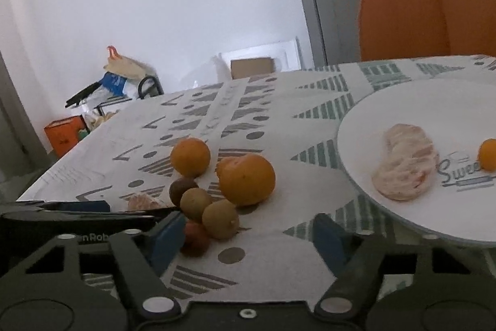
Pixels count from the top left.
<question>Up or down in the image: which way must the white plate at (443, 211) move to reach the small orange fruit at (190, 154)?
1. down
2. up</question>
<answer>2</answer>
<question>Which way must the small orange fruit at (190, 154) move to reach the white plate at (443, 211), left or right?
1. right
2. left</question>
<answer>1</answer>
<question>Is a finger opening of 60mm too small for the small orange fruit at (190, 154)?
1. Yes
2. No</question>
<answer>2</answer>
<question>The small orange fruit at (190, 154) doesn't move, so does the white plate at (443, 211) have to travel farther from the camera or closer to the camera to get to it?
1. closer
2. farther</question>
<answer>2</answer>
